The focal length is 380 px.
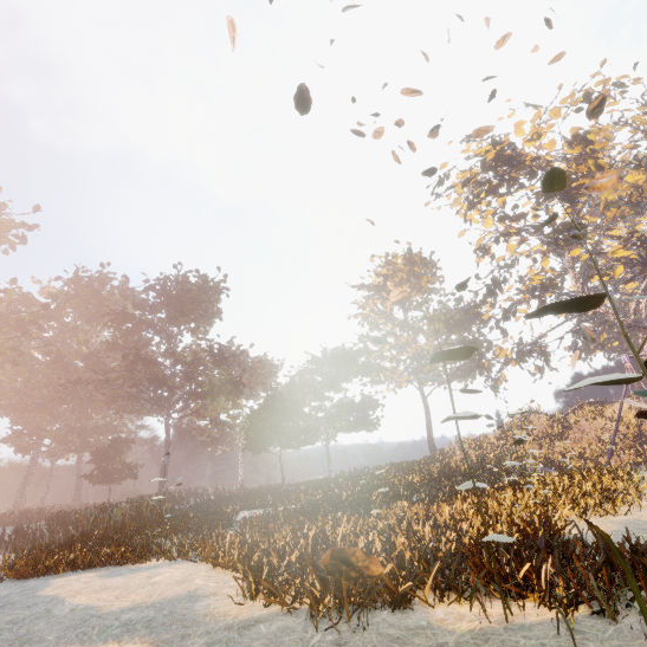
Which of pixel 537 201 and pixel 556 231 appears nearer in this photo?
pixel 537 201

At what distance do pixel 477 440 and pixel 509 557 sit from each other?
3577 cm

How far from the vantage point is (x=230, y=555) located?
6.44m

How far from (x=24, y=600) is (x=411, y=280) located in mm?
54753

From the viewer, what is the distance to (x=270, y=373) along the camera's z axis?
58372 mm

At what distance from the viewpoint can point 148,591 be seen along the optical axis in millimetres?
5568

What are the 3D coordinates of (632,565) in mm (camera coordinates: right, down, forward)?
(3017, 2380, 3687)

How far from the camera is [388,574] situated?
457 centimetres

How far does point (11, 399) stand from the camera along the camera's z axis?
180 ft

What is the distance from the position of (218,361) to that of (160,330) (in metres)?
8.24

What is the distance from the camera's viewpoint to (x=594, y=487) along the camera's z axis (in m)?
8.66

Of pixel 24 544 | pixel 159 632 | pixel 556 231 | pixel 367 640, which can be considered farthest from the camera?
pixel 556 231

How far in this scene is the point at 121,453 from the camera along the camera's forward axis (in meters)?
43.9

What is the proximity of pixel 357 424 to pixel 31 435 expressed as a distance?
4337 cm

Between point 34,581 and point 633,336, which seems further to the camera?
point 633,336

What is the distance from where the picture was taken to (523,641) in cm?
286

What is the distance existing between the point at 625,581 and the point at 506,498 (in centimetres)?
506

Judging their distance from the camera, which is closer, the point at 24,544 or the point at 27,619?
the point at 27,619

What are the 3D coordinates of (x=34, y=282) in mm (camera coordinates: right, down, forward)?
(-39953, -5622, 52017)

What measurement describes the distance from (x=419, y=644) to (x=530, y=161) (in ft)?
108

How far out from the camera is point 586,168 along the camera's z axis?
28047 millimetres

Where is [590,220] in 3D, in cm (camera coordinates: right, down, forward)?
(2328, -890, 3348)

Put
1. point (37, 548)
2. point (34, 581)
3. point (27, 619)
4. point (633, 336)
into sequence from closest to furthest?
1. point (27, 619)
2. point (34, 581)
3. point (37, 548)
4. point (633, 336)
